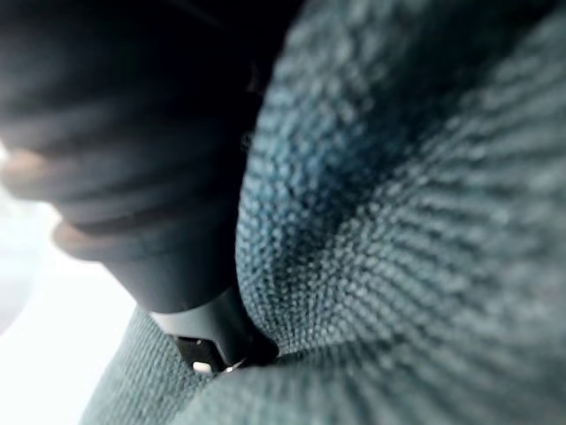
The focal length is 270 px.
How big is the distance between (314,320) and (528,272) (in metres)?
0.045

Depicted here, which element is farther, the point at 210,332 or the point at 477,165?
the point at 210,332

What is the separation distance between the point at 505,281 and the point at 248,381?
63 mm

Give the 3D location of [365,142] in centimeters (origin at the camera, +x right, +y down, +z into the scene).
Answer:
(1.8, -1.6, 5.3)

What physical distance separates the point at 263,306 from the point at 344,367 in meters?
0.025

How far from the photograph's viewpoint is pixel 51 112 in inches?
1.76

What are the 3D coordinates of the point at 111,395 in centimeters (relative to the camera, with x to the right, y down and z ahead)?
(-5.9, 6.2, 9.7)

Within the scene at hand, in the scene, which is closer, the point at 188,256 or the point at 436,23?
the point at 436,23

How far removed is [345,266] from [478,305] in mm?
26

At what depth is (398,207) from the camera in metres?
0.057

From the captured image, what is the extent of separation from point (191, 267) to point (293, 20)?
58mm

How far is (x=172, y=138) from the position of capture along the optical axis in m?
0.053

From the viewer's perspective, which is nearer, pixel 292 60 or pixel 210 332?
pixel 292 60

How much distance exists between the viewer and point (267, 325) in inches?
3.07

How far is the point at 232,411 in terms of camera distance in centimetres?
6.8

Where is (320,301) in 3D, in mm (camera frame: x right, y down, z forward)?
(11, 20, 69)

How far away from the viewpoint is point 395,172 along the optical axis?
0.056 metres

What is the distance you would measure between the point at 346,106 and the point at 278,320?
0.057 metres

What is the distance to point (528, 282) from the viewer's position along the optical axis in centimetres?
4.2

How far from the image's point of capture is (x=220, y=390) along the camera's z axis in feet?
0.246

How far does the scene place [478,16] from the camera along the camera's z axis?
42mm
